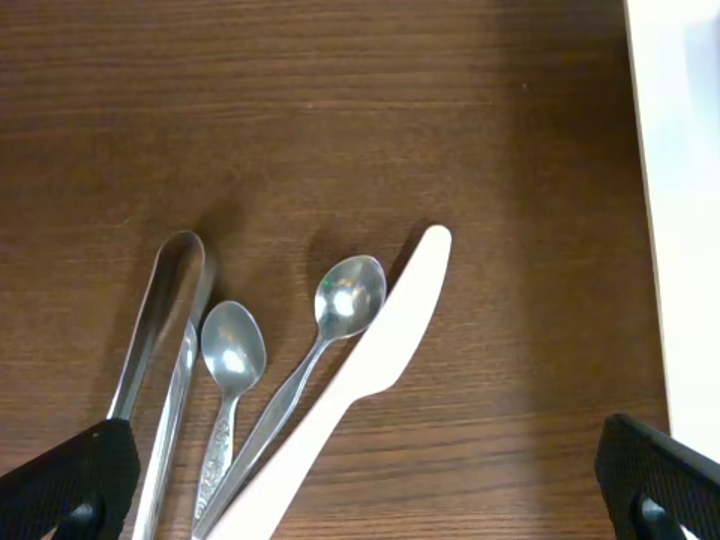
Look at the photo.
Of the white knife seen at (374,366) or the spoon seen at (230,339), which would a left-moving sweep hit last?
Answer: the spoon
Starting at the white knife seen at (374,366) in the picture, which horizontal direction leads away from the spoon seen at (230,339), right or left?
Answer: right
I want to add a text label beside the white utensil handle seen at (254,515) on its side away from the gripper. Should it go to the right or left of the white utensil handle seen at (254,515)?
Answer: left
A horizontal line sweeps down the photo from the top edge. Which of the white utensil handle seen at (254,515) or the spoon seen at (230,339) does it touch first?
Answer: the spoon
